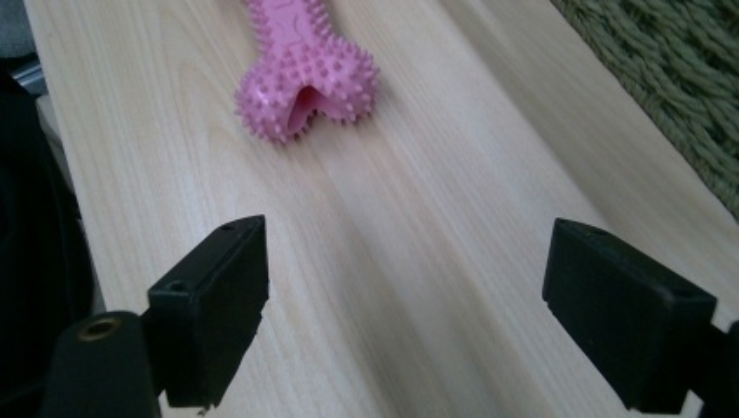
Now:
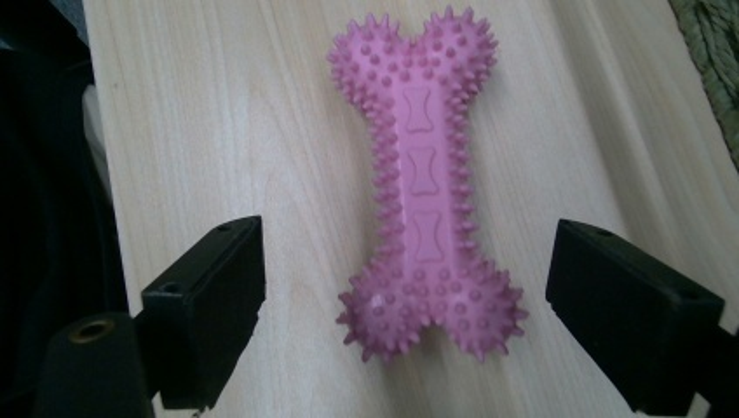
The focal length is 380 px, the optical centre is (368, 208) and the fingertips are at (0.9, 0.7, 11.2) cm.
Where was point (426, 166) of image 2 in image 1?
out of view
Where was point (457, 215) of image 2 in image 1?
[310, 13]
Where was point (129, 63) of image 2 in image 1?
[60, 16]
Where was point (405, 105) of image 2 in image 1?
out of view
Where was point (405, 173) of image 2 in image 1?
out of view
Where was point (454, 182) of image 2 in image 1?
out of view
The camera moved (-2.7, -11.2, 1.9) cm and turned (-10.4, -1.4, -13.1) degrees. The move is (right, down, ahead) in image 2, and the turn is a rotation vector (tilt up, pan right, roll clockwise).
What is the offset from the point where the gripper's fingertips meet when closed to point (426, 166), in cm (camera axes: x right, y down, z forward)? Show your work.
Match in image 1: out of view, so can't triangulate
Depth ≈ 12.1 cm
Right of the camera = (x − centre x) × depth ÷ focal length = (426 − 368) × 12.1 ÷ 380 = 1.8 cm
Down from the camera = (y − centre y) × depth ÷ focal length = (166 − 208) × 12.1 ÷ 380 = -1.3 cm
From the fingertips = (right, down, depth) − fingertips = (1.8, -1.3, 12.1) − (0.9, 0.7, 11.2) = (0.9, -2.0, 0.9) cm
Between the fingers? maybe
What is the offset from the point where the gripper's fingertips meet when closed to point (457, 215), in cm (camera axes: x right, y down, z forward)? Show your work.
Match in image 1: (310, 13)
Lens distortion: small
With the camera's turn undone = (310, 13) rotated by (10.4, 1.4, 13.1) degrees = (373, -92)
Disparity in y = -92 − 215 = -307 px
Pixels from centre = -92 − 208 = -300 px
Depth = (focal length × move down − pixels from centre × move ahead) ÷ disparity = (380 × (-11.2) − (-300) × 1.9) ÷ (-307) = (-4256 − (-570)) ÷ (-307) = -3686 ÷ (-307) = 12.0 cm
Right of the camera = (x − centre x) × depth ÷ focal length = (457 − 368) × 12.0 ÷ 380 = 2.8 cm
Down from the camera = (y − centre y) × depth ÷ focal length = (215 − 208) × 12.0 ÷ 380 = 0.2 cm
From the fingertips = (right, down, depth) − fingertips = (2.8, 0.2, 12.0) − (0.9, 0.7, 11.2) = (1.9, -0.5, 0.8) cm
Between the fingers? maybe
